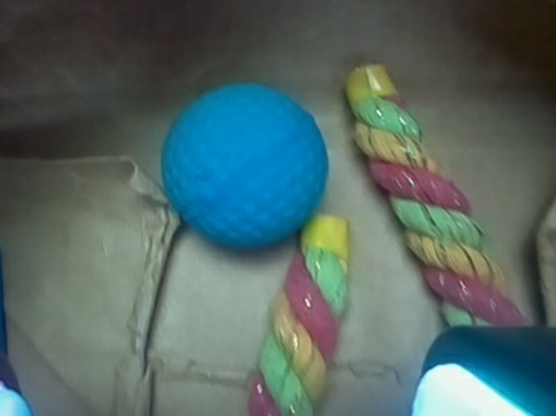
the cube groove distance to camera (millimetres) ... can't see any cube groove
small teal-blue textured ball position in the image ... (244, 165)
camera range to point (349, 373) (millimetres) ... 135
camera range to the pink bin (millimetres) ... not in view
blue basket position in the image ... no blue basket visible
